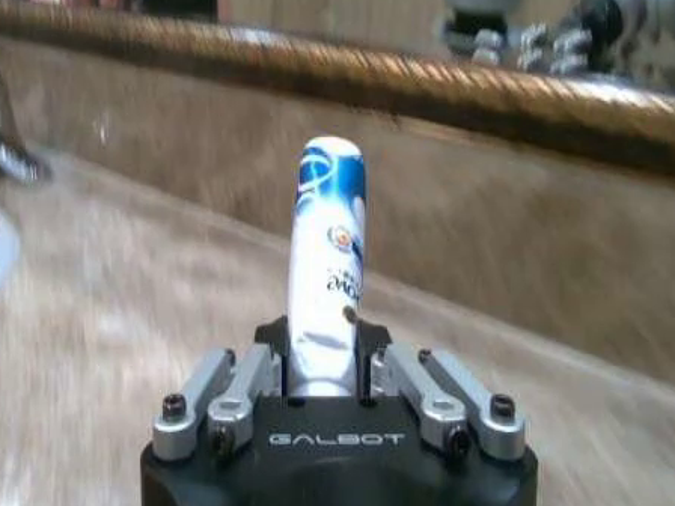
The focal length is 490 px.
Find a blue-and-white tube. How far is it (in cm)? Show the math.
Position in the image: (326, 277)
Endpoints: (289, 265), (362, 268)
Apparent span = √((362 - 289)² + (268 - 265)²) = 73 px
Physical span ≈ 3.5 cm
Depth = focal length × physical span / apparent span = 490 × 3.5 / 73 = 23.5 cm
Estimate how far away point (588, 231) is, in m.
0.396
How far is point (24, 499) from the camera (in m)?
0.311
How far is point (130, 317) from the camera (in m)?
0.459
